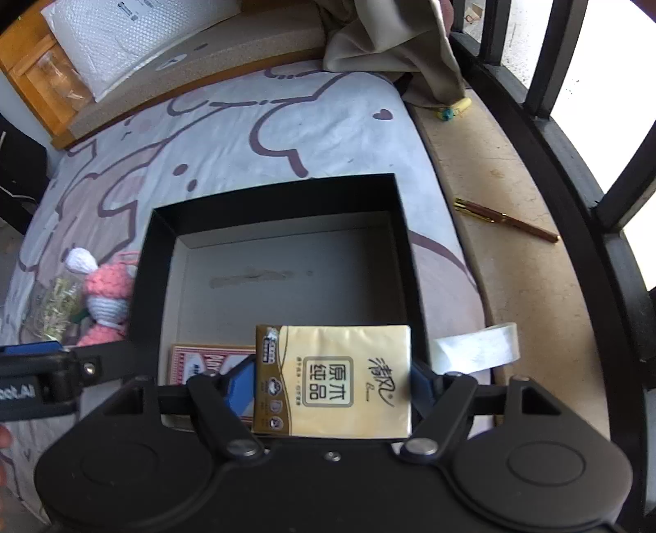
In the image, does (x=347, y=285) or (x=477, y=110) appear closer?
(x=347, y=285)

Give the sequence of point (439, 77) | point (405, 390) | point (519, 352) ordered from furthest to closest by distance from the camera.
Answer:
point (439, 77)
point (519, 352)
point (405, 390)

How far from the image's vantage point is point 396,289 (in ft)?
0.75

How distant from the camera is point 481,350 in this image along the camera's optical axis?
0.644 ft

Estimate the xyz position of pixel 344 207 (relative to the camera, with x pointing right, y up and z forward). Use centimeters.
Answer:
(1.1, 5.9, 22.9)

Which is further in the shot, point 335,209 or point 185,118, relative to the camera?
point 185,118

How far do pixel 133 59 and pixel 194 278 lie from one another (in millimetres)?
503

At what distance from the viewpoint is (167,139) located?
0.34 meters

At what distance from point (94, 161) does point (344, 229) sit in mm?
434

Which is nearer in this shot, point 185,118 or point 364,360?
point 364,360

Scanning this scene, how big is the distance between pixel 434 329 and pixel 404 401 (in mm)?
120

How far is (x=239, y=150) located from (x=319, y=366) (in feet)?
0.94

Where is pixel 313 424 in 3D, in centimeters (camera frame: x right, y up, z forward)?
(-0.6, -5.2, 10.4)

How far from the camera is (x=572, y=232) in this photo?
0.18 meters

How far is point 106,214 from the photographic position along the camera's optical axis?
0.29 m

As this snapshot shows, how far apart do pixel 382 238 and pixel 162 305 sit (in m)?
0.19

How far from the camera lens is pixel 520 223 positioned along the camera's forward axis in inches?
9.99

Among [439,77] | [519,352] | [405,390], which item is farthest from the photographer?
[439,77]

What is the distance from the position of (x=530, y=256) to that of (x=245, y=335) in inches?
10.43

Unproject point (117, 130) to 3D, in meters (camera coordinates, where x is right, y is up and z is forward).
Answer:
(-0.366, 0.265, 0.376)

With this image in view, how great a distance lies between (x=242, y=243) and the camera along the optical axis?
0.26 metres

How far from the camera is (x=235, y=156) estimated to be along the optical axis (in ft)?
1.00

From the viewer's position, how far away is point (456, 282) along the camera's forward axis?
0.23 metres
